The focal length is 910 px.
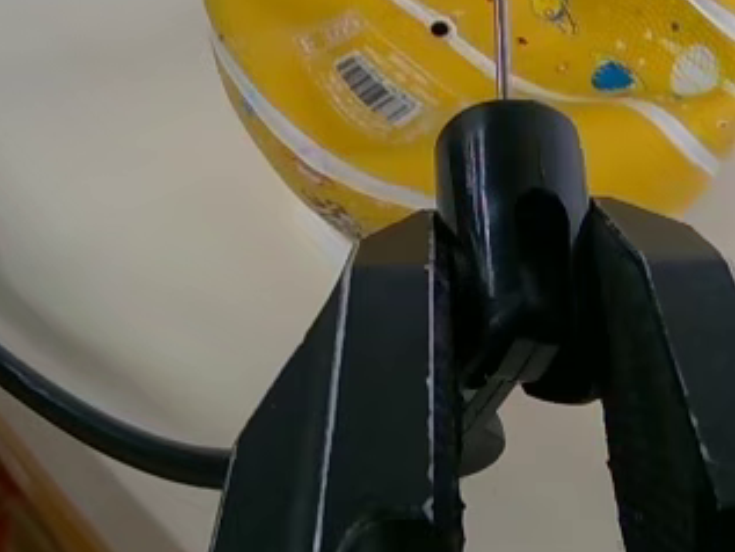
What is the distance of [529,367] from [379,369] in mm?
27

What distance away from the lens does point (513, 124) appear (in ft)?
0.329

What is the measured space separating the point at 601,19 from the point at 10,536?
19.4 centimetres

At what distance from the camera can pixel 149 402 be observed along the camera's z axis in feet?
0.860

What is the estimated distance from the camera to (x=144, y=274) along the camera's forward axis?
0.296 meters

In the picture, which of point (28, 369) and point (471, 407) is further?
point (28, 369)

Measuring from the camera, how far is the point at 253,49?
254 millimetres

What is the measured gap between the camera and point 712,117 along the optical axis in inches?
9.17

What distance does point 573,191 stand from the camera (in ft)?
0.318

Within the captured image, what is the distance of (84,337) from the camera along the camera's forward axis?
0.906 ft

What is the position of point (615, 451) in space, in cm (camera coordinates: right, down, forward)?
(2.3, 1.6, 8.6)

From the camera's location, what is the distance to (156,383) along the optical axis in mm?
267

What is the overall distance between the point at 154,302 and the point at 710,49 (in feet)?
0.589

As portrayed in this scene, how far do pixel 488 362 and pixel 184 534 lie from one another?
0.533ft

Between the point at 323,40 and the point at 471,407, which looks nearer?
the point at 471,407

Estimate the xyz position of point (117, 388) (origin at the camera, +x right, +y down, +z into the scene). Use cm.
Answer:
(-7.0, 3.1, 26.4)

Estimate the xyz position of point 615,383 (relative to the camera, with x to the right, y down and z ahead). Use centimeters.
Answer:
(2.3, 1.0, 8.5)

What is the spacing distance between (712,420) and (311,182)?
0.645ft

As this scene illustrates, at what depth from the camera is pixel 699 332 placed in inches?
2.76
